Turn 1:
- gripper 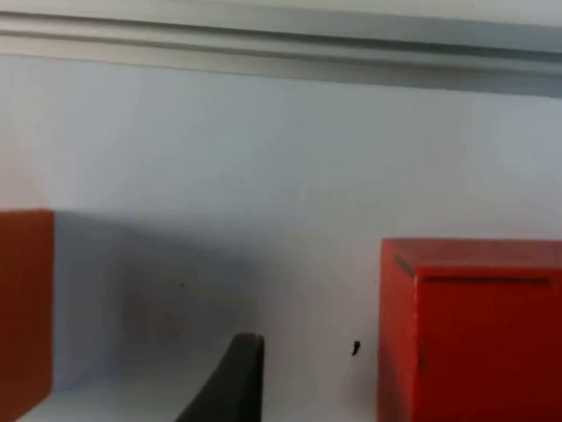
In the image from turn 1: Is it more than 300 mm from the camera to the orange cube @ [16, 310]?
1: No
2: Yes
1
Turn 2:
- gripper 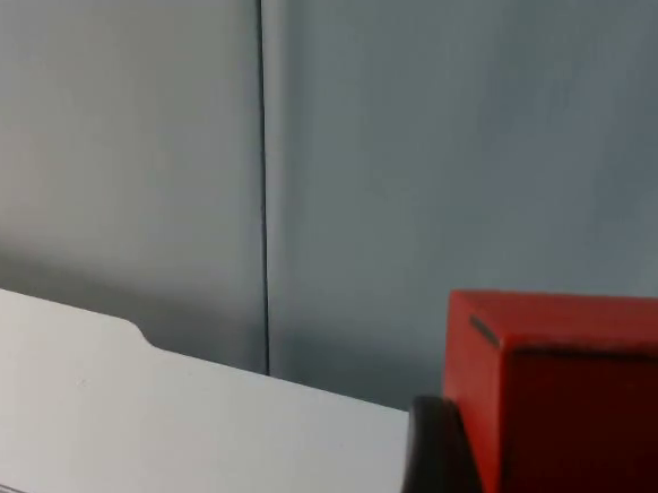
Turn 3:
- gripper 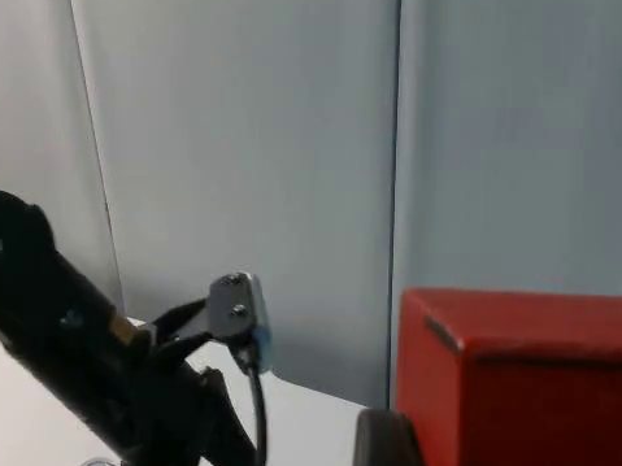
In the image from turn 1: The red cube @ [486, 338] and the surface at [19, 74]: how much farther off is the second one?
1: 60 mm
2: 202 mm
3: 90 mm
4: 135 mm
1
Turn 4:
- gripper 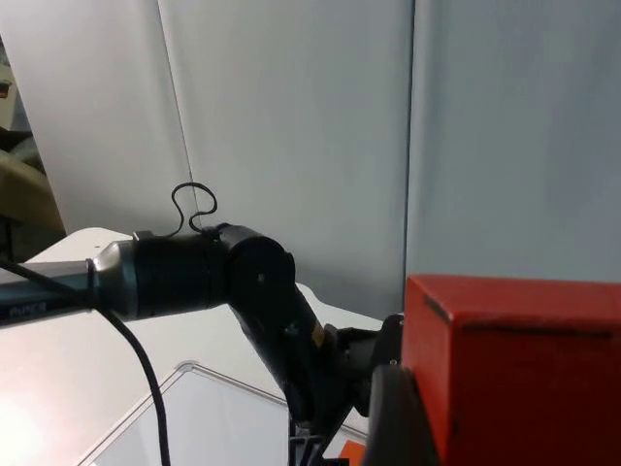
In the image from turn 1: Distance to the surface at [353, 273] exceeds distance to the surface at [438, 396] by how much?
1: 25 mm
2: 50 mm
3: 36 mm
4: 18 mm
2
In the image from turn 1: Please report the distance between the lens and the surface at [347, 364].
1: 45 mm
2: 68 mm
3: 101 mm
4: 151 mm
4
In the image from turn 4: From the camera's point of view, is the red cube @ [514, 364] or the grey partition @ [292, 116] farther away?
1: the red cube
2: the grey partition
2
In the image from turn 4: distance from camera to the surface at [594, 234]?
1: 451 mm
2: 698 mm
2
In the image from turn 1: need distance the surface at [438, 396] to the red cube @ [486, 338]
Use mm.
14 mm
